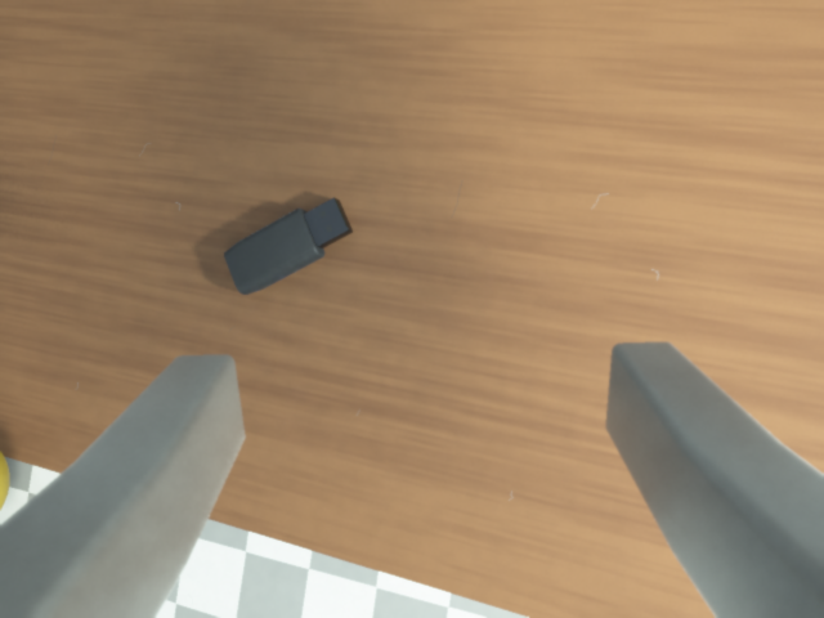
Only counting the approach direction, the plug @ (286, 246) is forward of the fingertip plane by 4.5 inches.
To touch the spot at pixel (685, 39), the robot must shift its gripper 3.0 inches right, 2.1 inches up and 4.4 inches forward.
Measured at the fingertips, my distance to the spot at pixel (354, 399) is 4.4 inches.
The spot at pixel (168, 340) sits 9.0 inches from the camera.
